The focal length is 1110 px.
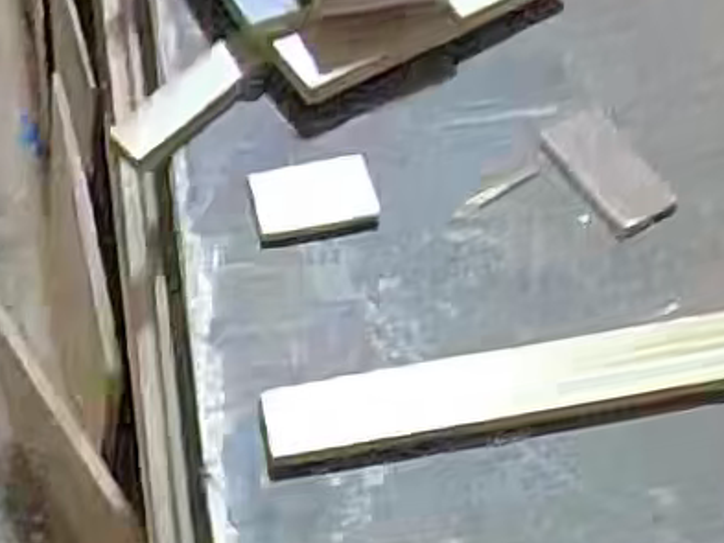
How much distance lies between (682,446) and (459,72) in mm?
291

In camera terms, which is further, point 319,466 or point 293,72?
point 293,72

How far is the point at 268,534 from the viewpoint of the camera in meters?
0.617

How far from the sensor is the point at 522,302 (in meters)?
0.711

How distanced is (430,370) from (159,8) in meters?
0.352

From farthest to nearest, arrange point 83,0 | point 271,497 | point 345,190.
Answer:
1. point 83,0
2. point 345,190
3. point 271,497

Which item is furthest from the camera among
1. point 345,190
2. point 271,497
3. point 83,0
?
point 83,0

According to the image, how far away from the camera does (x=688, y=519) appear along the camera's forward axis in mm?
640

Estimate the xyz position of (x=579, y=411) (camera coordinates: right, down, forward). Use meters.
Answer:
(0.125, 0.081, 0.660)

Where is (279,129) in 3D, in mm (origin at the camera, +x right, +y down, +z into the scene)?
(-57, -97, 765)

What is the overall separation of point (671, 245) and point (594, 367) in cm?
11.2

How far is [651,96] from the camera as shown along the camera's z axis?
77.8 cm

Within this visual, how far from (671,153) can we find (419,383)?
0.796ft

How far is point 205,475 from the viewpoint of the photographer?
0.634 meters

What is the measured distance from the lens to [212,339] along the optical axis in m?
0.671

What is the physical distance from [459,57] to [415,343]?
0.215 m

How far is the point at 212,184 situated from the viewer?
2.416 ft

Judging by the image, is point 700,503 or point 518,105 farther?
point 518,105

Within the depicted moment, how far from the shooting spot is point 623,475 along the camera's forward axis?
0.648 meters

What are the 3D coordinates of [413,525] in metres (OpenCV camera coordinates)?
(0.029, 0.142, 0.623)

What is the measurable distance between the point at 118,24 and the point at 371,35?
35.3 centimetres

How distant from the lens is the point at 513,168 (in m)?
0.745

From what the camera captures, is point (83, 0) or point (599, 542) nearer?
point (599, 542)
